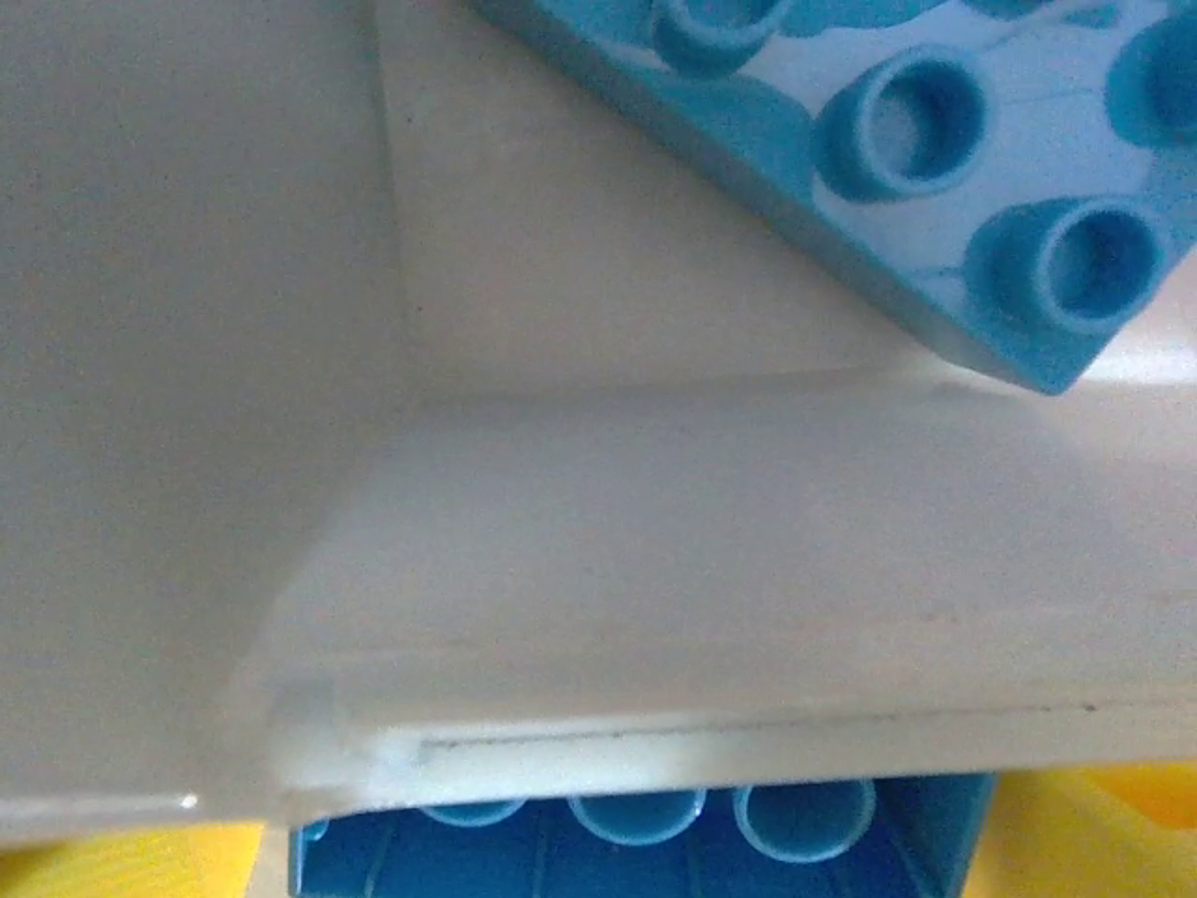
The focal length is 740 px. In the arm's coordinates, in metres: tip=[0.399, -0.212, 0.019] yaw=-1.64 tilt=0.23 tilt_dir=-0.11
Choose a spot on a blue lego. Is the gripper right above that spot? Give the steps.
Blue lego: at (636, 839)
Going straight down, the gripper lands at: (594, 729)
Error right in the picture ≈ 0.003 m
Error up in the picture ≈ 0.007 m, ignoring height (the point only appears below the landing spot because of the viewpoint)
Picture right, in the arm's axes = (cos(yaw), sin(yaw)) = (cos(-1.64), sin(-1.64)) = (-0.069, -0.998)
Picture up, in the arm's axes = (-sin(yaw), cos(yaw)) = (0.998, -0.069)
Move = error right · picture right + error up · picture up = 0.003 · (-0.069, -0.998) + 0.007 · (0.998, -0.069) = (0.007, -0.003) m
Target = tip + move = (0.399, -0.212) + (0.007, -0.003) = (0.406, -0.215) m
Distance to move = √(0.007² + (-0.003)²) = 0.008 m
Lined up (within 0.02 m)? 0.008 < 0.02, so yes
